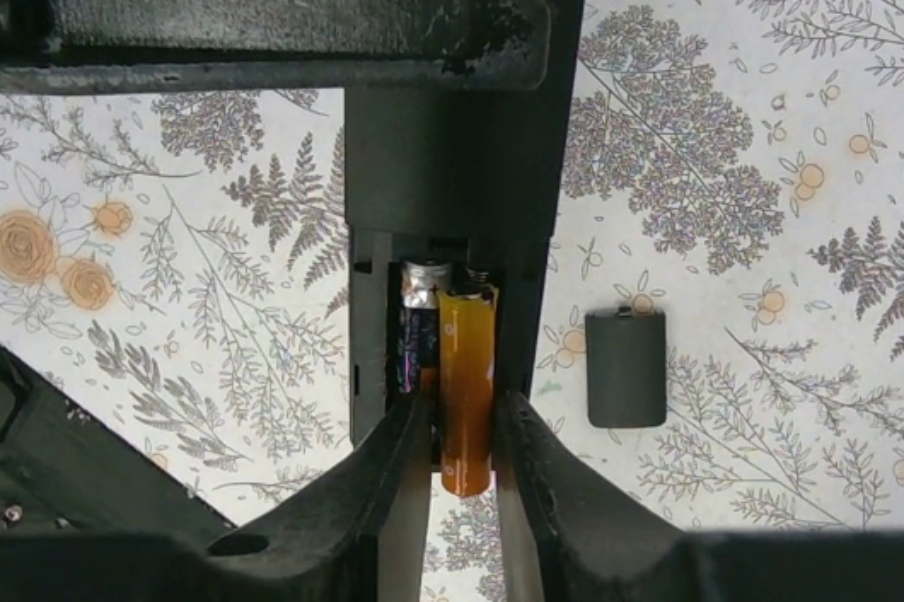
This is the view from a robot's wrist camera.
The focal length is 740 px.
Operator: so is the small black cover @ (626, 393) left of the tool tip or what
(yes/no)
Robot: no
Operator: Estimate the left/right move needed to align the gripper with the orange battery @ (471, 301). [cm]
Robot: 0.2 centimetres to the right
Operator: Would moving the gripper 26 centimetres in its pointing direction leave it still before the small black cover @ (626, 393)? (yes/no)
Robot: no
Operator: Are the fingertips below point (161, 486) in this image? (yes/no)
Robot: no
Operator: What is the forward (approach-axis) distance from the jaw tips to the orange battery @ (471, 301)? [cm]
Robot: approximately 0.5 centimetres
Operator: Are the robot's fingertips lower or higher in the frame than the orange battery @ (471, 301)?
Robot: lower
